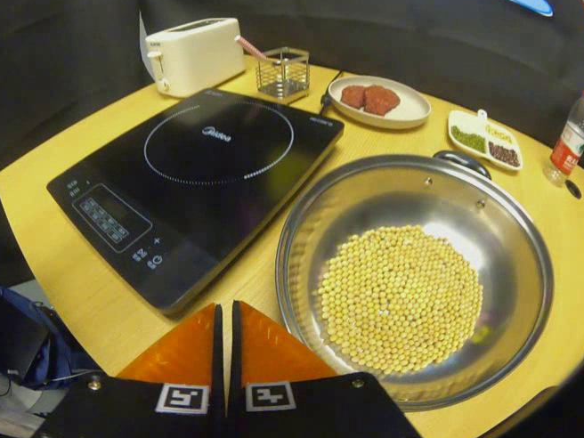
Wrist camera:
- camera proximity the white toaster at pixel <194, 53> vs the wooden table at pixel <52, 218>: wooden table
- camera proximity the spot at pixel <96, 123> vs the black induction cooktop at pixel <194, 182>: black induction cooktop at pixel <194, 182>
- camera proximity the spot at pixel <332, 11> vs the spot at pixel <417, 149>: spot at pixel <417, 149>
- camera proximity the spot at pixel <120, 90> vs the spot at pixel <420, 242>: spot at pixel <420, 242>
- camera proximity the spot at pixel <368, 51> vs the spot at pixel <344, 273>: spot at pixel <344, 273>
